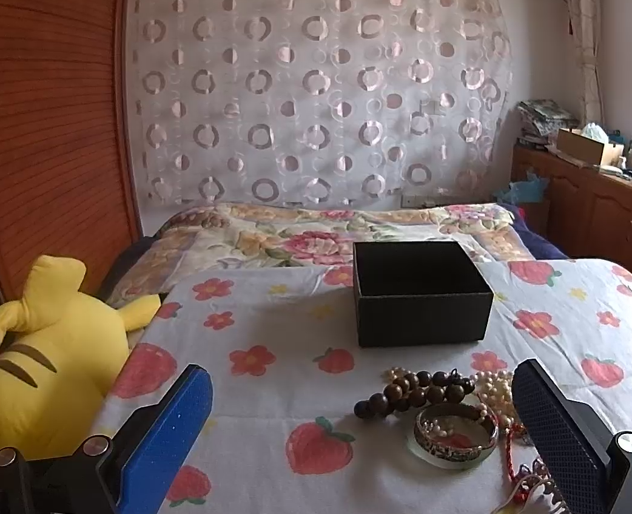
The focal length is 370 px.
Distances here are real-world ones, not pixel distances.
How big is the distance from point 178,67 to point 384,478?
223.1cm

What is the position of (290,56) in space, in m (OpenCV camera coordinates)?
(-0.172, -1.120, 1.879)

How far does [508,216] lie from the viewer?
4.445 ft

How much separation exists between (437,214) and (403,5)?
1314 mm

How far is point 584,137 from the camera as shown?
146.1cm

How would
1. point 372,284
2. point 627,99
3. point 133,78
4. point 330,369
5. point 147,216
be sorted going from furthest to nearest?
1. point 147,216
2. point 133,78
3. point 627,99
4. point 372,284
5. point 330,369

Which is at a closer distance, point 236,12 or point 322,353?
point 322,353

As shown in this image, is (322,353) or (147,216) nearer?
(322,353)

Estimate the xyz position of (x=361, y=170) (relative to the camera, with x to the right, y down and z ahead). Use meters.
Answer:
(0.266, -0.516, 2.168)

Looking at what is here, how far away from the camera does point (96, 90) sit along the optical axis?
0.93 meters

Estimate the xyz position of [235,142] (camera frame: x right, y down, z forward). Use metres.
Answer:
(-0.478, -0.657, 2.072)

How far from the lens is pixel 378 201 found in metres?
2.25

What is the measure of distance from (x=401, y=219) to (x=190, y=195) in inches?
53.45

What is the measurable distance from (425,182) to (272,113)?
1.01 metres

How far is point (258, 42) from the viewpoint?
6.028ft

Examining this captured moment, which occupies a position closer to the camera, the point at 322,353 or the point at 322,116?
the point at 322,353

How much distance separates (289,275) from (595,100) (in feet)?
7.28

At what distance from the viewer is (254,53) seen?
6.114 feet

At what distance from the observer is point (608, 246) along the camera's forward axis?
4.360 feet

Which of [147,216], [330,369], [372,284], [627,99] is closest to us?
[330,369]

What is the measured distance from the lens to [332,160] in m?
2.14

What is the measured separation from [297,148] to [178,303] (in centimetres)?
180.3

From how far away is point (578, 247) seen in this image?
1.56 m
